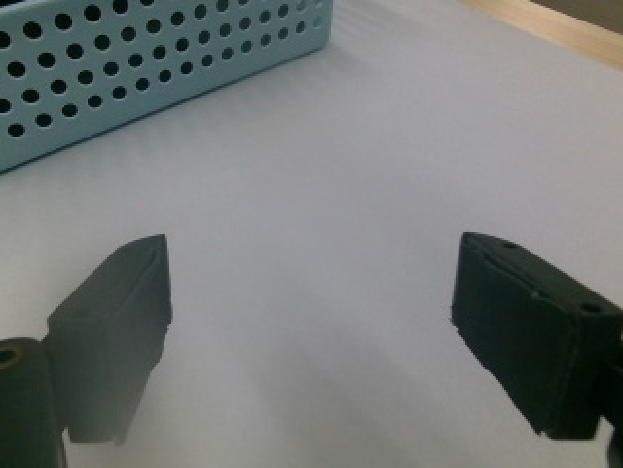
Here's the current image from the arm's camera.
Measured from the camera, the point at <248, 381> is 6.5 inches away.
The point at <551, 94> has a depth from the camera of 11.4 inches.
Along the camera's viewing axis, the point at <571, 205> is 9.0 inches out.
